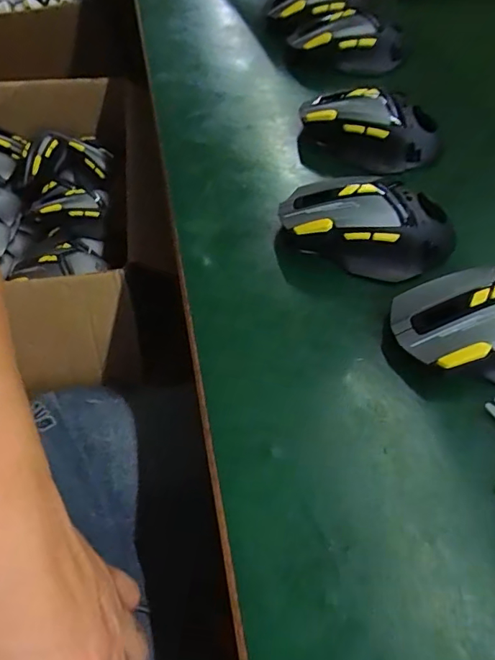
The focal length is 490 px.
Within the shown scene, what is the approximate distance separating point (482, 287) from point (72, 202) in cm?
47.4

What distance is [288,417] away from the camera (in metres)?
0.271

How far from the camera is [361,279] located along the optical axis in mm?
321

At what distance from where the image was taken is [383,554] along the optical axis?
23.0 centimetres

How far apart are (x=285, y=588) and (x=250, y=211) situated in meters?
0.246

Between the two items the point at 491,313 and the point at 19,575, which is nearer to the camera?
the point at 19,575

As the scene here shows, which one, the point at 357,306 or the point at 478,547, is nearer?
the point at 478,547

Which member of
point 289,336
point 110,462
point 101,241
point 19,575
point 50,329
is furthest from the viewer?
point 101,241

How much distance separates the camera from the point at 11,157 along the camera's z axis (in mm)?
665

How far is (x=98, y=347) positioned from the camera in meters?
0.511

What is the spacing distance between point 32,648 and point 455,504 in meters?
0.200

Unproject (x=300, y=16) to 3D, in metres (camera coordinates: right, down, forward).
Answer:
(0.051, -0.303, 0.472)

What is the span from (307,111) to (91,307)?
0.274 meters

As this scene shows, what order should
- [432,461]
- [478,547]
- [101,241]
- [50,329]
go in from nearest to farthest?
1. [478,547]
2. [432,461]
3. [50,329]
4. [101,241]

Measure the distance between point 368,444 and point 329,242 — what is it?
132 millimetres

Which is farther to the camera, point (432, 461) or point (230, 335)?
point (230, 335)

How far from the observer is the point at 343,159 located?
386 millimetres

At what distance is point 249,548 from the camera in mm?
236

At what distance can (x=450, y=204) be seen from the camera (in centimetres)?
35.6

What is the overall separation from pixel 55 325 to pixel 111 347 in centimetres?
5.9

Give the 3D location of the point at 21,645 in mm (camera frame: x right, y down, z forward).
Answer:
(-89, 124, 192)

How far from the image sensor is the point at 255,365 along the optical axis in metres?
0.288

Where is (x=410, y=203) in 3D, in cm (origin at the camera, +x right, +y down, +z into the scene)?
(10.4, -8.1, 31.2)
